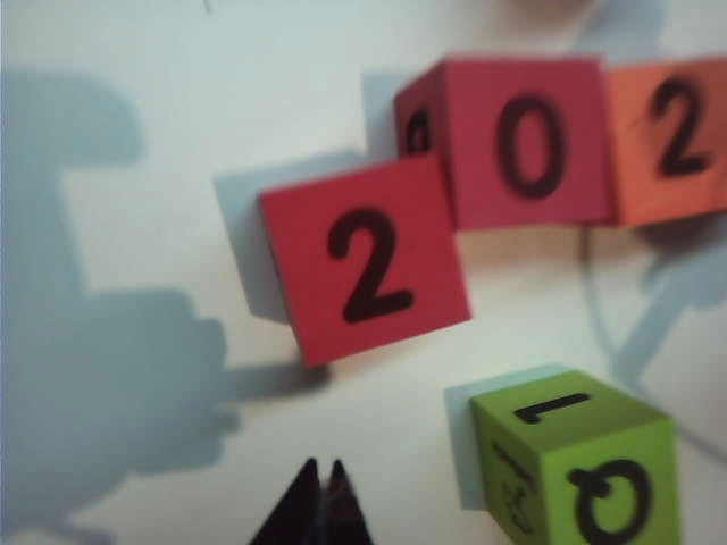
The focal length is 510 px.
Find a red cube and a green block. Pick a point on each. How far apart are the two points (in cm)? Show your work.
Red cube: at (361, 243), depth ≈ 14.0 cm
Green block: at (576, 457), depth ≈ 16.4 cm
Difference across the image ≈ 9.4 cm
Depth difference = 16.4 - 14.0 = 2.4 cm
Distance = sqrt(difference across the image^2 + depth difference^2) = sqrt(9.4^2 + 2.4^2) = 9.7 cm
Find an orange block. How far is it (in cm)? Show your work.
Pixel: (667, 107)
Edges: (665, 62), (675, 217)
Span in the image = sqrt((675 - 665)^2 + (217 - 62)^2) = 155 px
Physical span ≈ 4.8 cm
Depth = focal length * physical span / span in the image = 510 * 4.8 / 155 = 15.8 cm
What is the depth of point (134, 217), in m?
0.17
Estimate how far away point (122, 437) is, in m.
0.18
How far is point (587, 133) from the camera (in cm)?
15.5
